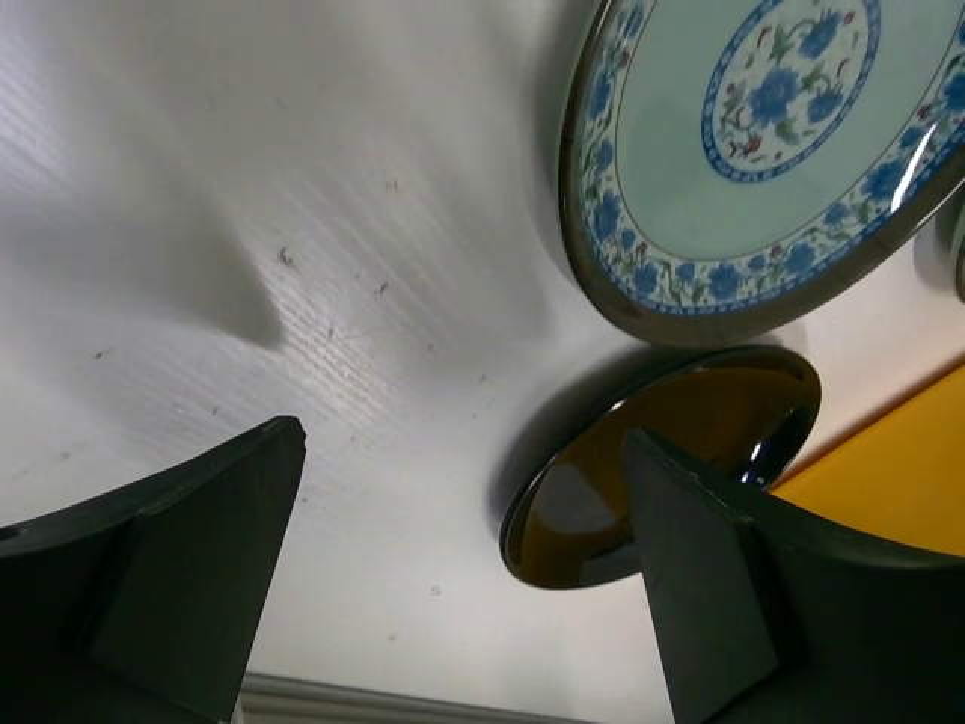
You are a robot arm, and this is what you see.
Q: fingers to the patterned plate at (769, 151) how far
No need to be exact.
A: 12 cm.
